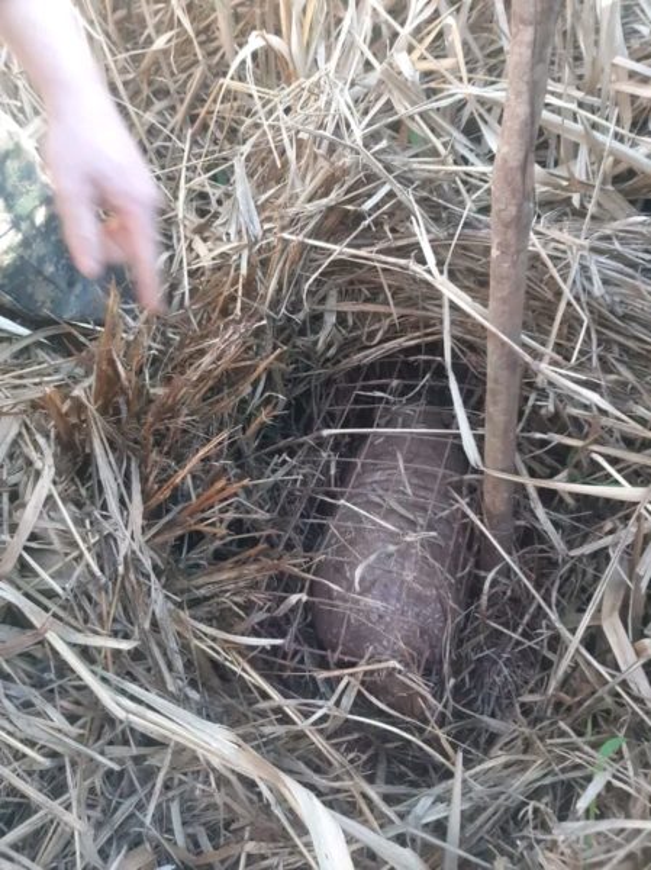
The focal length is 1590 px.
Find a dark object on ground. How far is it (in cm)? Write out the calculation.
Pixel: (397, 557)
Opposite edges: (386, 702), (412, 406)
Size in pixels = √((412 − 386)² + (702 − 406)²) = 297 px
Physical size ≈ 31.0 cm
Depth = focal length × physical size ÷ size in pixels = 1590 × 31.0 ÷ 297 = 166.0 cm
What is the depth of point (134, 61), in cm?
207.2
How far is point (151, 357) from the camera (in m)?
1.714
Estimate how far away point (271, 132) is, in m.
1.855
